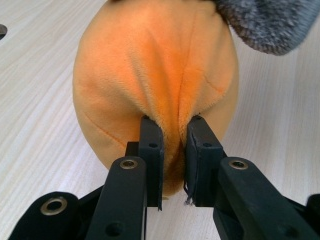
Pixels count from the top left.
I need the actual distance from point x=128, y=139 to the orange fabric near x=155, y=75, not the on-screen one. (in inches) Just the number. 1.4
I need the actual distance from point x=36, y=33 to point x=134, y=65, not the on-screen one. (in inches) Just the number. 11.7
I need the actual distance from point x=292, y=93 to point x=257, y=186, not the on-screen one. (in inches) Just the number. 8.7
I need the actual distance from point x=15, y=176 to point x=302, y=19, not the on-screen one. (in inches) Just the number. 9.6
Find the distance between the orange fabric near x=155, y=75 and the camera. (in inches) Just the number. 3.4
